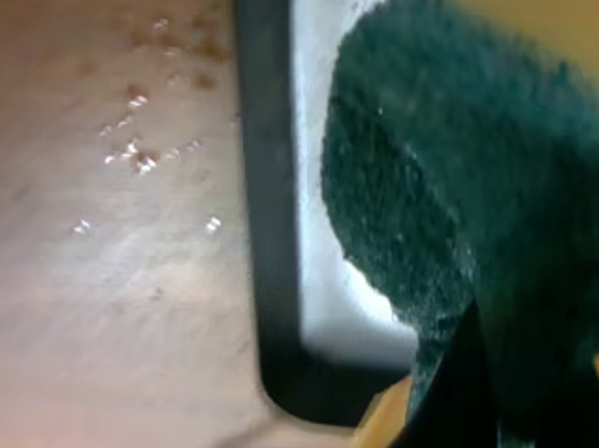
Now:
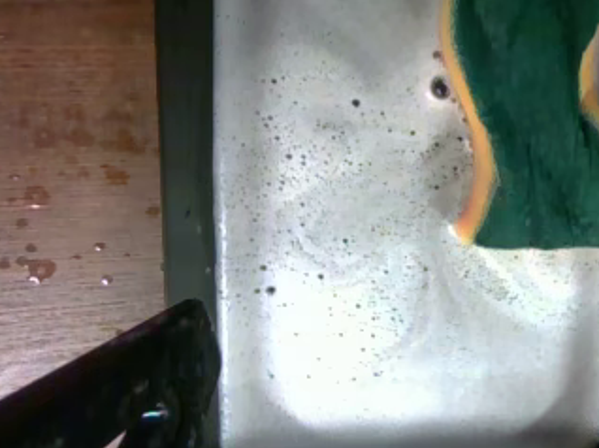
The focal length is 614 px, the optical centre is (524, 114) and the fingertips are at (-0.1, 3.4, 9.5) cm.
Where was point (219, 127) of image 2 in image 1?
[299, 43]
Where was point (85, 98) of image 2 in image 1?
[173, 4]
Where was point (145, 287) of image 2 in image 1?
[232, 188]
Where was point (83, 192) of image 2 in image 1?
[176, 94]
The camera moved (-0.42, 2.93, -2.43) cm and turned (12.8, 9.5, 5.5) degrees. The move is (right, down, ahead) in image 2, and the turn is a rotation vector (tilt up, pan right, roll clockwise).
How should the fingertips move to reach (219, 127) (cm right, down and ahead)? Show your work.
Same point in image 1: (299, 43)
Lens distortion: small
Corrected for the turn = (299, 43) rotated by (-12.8, -9.5, -5.5) degrees = (174, 210)
Shift in y = 210 − 127 = 83 px
Pixels from centre = 210 − 114 = 96 px
Depth = (focal length × move down − pixels from centre × move ahead) ÷ shift = (614 × 2.93 − 96 × (-2.43)) ÷ 83 = (1799.02 − (-233.28)) ÷ 83 = 2032.3 ÷ 83 = 24.5 cm
Right of the camera = (x − centre x) × depth ÷ focal length = (219 − 524) × 24.5 ÷ 614 = -12.2 cm
Down from the camera = (y − centre y) × depth ÷ focal length = (127 − 114) × 24.5 ÷ 614 = 0.5 cm
From the fingertips = (right, down, depth) − fingertips = (-12.2, 0.5, 24.5) − (-0.1, 3.4, 9.5) = (-12.1, -2.9, 15.0) cm
Between the fingers? no
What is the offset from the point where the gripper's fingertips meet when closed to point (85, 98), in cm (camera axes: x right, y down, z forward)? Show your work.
Same point in image 1: (173, 4)
Lens distortion: small
Corrected for the turn = (173, 4) rotated by (-12.8, -9.5, -5.5) degrees = (23, 181)
Shift in y = 181 − 98 = 83 px
Pixels from centre = 181 − 114 = 67 px
Depth = (focal length × move down − pixels from centre × move ahead) ÷ shift = (614 × 2.93 − 67 × (-2.43)) ÷ 83 = (1799.02 − (-162.81)) ÷ 83 = 1961.83 ÷ 83 = 23.6 cm
Right of the camera ≈ -17.1 cm
Down from the camera ≈ -0.6 cm
From the fingertips = (right, down, depth) − fingertips = (-17.1, -0.6, 23.6) − (-0.1, 3.4, 9.5) = (-17.0, -4.0, 14.1) cm
Between the fingers? no
